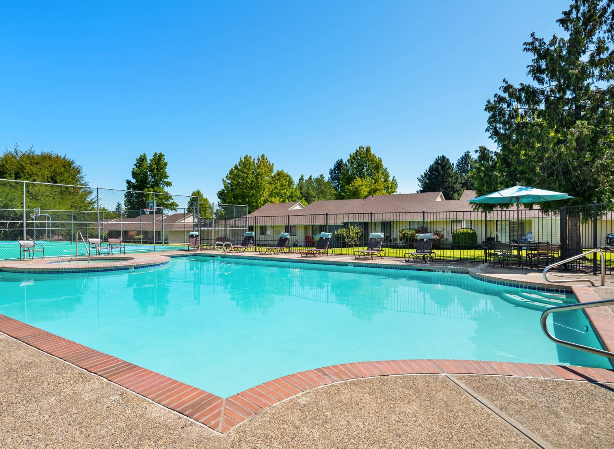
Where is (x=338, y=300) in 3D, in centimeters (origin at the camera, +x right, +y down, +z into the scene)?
(77, 183, 780)

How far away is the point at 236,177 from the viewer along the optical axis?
126ft

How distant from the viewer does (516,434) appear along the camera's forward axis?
1991 millimetres

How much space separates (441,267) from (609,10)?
40.7 ft

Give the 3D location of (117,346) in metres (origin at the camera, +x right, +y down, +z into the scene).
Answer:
(-2.83, 1.83, 4.99)

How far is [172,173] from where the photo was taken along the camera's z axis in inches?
1591

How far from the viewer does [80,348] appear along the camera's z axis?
3751 mm

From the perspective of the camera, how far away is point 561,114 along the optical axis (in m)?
12.6

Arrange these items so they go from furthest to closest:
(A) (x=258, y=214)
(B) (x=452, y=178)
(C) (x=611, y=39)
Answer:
(B) (x=452, y=178) → (A) (x=258, y=214) → (C) (x=611, y=39)

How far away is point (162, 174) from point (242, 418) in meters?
41.5

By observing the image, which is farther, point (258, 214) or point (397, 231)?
point (258, 214)

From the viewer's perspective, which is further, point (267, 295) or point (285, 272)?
point (285, 272)

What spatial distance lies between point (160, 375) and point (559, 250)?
11.2 meters

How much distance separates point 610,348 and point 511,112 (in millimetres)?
14074

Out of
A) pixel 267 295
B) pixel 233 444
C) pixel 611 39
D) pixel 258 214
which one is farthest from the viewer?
pixel 258 214

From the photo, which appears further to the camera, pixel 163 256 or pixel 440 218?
pixel 440 218

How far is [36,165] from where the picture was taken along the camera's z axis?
114 ft

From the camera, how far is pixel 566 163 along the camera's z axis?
12.0 m

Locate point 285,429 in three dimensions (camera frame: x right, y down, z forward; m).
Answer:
(-0.13, 1.32, 2.11)

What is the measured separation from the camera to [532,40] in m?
13.4

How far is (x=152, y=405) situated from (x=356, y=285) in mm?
7477

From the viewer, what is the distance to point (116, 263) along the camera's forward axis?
12292mm

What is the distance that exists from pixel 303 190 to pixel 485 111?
165 feet
